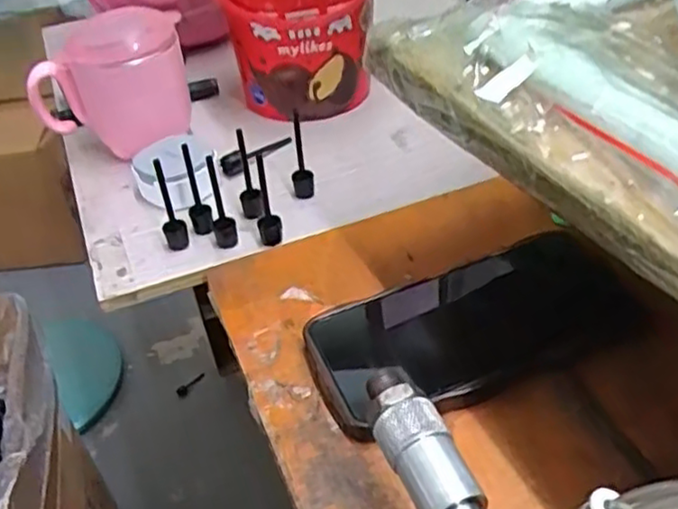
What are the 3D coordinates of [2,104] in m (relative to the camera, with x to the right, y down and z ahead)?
(-0.708, -0.316, 1.447)

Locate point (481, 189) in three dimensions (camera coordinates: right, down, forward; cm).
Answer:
(9.2, -4.2, 44.9)

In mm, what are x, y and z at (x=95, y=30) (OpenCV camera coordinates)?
(-166, -152, 469)

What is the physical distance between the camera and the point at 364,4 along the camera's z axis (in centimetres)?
50.8

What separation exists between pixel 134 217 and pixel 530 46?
303 mm

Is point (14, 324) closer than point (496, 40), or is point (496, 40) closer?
point (496, 40)

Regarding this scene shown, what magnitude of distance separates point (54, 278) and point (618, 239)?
1.571 meters

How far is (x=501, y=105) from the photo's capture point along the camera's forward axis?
0.273m

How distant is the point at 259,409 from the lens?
1.118 ft

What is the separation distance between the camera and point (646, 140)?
22.6 cm

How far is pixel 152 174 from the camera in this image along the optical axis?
0.467 metres

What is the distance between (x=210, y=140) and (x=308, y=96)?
0.310ft

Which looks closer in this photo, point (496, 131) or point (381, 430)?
point (381, 430)

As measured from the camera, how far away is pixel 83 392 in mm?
1570

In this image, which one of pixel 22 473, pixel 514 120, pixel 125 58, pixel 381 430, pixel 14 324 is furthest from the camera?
pixel 14 324

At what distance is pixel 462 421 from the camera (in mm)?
323

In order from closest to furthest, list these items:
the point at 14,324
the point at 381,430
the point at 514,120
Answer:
the point at 381,430 → the point at 514,120 → the point at 14,324

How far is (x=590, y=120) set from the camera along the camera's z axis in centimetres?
24.4

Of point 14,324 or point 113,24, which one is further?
point 14,324

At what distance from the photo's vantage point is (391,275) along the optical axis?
0.400 metres

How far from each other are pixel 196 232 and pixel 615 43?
272mm

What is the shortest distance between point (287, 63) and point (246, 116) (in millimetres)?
67
